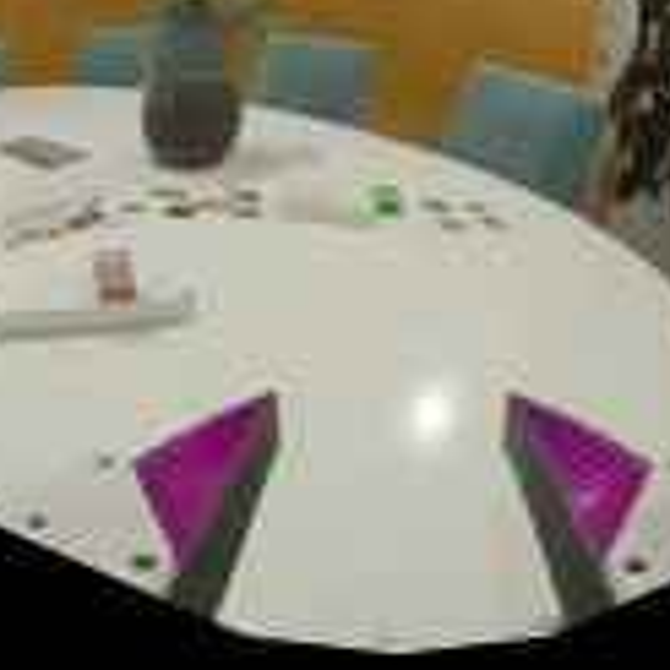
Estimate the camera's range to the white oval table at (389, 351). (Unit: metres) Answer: roughly 0.468 metres
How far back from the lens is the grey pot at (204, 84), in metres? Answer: roughly 0.720 metres
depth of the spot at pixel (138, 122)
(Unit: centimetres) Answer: roughly 107.9 centimetres
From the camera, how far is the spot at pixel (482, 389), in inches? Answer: roughly 16.9 inches
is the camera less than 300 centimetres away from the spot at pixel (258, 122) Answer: yes
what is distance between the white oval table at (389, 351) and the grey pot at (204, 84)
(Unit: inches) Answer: roughly 22.8 inches
